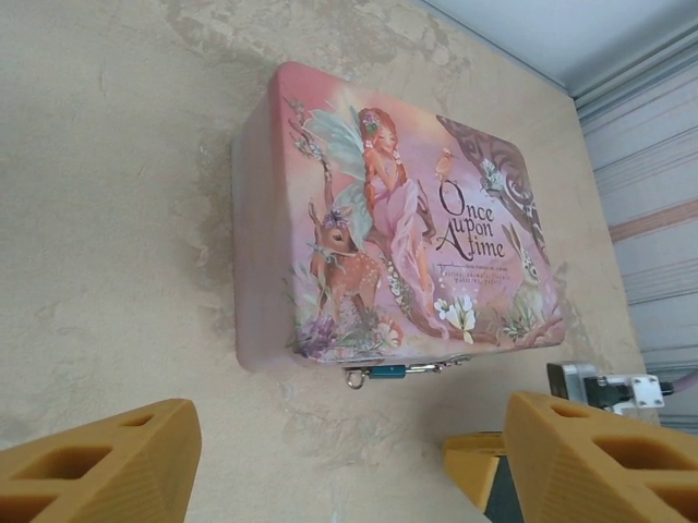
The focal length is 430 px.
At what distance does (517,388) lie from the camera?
41.8 cm

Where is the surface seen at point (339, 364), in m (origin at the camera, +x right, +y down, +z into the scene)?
(-0.003, 0.055, 0.223)

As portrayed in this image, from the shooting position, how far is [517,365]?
1.404ft

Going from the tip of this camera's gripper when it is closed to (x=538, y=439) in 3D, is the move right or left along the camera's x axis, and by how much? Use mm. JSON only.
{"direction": "right", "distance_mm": 35}

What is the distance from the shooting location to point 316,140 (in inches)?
9.71

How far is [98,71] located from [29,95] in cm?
4.5

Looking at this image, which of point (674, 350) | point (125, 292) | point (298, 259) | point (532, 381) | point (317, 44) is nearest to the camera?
point (298, 259)

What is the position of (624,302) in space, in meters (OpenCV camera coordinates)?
(0.404, 0.063, 0.607)

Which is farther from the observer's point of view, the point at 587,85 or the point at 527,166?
the point at 587,85

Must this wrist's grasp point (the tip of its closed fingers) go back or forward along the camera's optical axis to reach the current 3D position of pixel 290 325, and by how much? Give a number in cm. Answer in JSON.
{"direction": "forward", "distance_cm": 11.3}

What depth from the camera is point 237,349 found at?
0.270 meters

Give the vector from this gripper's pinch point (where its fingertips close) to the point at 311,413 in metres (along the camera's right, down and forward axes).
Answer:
(-0.023, 0.071, 0.194)

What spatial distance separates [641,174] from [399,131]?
23.32 inches

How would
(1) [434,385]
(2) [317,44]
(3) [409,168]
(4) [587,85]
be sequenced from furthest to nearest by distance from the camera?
(4) [587,85] > (2) [317,44] > (1) [434,385] > (3) [409,168]

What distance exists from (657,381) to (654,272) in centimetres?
46.4

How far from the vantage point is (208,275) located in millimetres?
275

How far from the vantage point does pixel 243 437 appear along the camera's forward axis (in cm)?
25.8

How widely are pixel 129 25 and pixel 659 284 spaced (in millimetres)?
751

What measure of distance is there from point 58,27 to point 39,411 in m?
0.231

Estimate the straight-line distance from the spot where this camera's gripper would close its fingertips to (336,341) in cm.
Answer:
12.2

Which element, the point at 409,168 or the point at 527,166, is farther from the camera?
the point at 527,166

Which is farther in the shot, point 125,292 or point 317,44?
point 317,44

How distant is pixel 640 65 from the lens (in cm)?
69.2

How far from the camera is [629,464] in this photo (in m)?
0.071

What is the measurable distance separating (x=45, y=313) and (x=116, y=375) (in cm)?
4.8

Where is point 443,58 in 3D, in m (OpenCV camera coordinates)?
(0.121, -0.245, 0.517)

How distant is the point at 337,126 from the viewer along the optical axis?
259 mm
